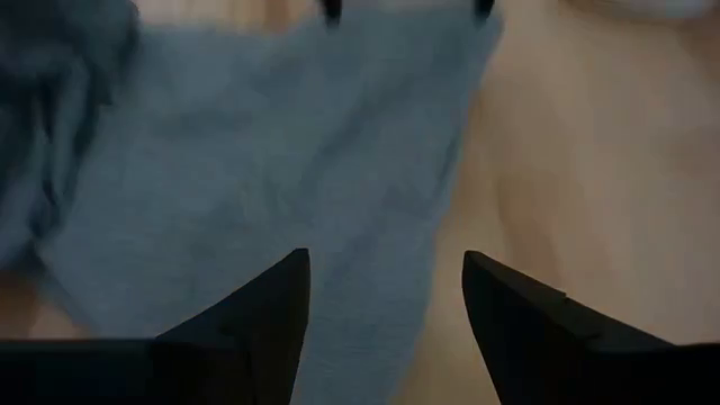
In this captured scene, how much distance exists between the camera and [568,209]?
7.70 inches

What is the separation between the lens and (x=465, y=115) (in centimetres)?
22.7

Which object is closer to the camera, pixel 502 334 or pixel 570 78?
pixel 502 334

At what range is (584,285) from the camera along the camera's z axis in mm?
178

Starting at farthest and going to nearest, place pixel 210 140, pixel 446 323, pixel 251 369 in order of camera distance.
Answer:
pixel 210 140 → pixel 446 323 → pixel 251 369

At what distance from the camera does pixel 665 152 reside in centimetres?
20.3

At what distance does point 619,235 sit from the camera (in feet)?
0.612

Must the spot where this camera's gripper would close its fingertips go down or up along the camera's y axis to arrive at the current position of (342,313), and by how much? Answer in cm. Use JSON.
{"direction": "down", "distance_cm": 3.4}

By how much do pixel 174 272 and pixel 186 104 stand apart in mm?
111

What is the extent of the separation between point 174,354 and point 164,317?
0.174m

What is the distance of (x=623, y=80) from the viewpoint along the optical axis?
8.99 inches

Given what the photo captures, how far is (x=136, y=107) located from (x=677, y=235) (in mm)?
323

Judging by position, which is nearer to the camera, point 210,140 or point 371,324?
point 371,324

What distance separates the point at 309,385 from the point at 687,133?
0.249 meters

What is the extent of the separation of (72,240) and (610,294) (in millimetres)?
289

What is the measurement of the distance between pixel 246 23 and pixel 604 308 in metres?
0.309

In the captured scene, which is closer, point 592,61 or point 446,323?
point 446,323

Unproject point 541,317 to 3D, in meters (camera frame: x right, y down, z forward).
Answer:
(0.034, 0.021, 0.069)

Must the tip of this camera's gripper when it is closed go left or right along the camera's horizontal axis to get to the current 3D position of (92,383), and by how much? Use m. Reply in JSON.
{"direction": "left", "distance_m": 0.036}

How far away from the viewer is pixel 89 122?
0.230 meters

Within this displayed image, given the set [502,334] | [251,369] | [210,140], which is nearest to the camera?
[251,369]

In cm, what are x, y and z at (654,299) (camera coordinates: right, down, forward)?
(13.9, 4.5, 17.1)

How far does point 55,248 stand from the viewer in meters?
0.205

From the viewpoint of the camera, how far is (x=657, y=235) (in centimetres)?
18.4

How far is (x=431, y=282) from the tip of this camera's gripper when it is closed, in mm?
84

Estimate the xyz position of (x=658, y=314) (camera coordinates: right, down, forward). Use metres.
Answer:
(0.138, 0.051, 0.168)

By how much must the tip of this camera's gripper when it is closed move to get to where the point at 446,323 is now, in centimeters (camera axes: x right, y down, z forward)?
(3.1, 3.8, 6.9)
